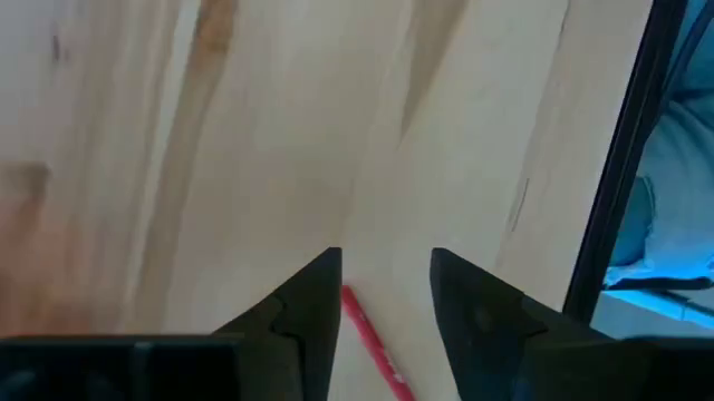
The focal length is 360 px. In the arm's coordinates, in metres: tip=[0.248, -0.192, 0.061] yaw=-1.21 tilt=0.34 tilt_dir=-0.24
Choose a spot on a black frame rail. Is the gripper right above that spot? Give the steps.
Black frame rail: pixel (625, 167)
Going straight down, the gripper lands at: (350, 229)
Error right in the picture: about 0.164 m
Error up in the picture: about 0.032 m
Picture right, in the arm's axes = (cos(yaw), sin(yaw)) = (cos(-1.21), sin(-1.21)) = (0.353, -0.936)
Picture up, in the arm's axes = (-sin(yaw), cos(yaw)) = (0.936, 0.353)
Move = error right * picture right + error up * picture up = 0.164 * (0.353, -0.936) + 0.032 * (0.936, 0.353) = (0.088, -0.142) m
New position = tip + move = (0.248, -0.192) + (0.088, -0.142) = (0.336, -0.334) m
Distance to move = sqrt(0.088^2 + (-0.142)^2) = 0.167 m
Lined up (within 0.02 m)? 0.167 >= 0.02, so no
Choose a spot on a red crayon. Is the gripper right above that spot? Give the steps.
Red crayon: pixel (368, 345)
Going straight down, the gripper lands at: (350, 229)
Error right in the picture: about 0.010 m
Error up in the picture: about -0.065 m
Picture right, in the arm's axes = (cos(yaw), sin(yaw)) = (cos(-1.21), sin(-1.21)) = (0.353, -0.936)
Picture up, in the arm's axes = (-sin(yaw), cos(yaw)) = (0.936, 0.353)
Move = error right * picture right + error up * picture up = 0.010 * (0.353, -0.936) + (-0.065) * (0.936, 0.353) = (-0.057, -0.032) m
New position = tip + move = (0.248, -0.192) + (-0.057, -0.032) = (0.191, -0.224) m
Distance to move = sqrt((-0.057)^2 + (-0.032)^2) = 0.065 m
Lined up (within 0.02 m)? 0.065 >= 0.02, so no
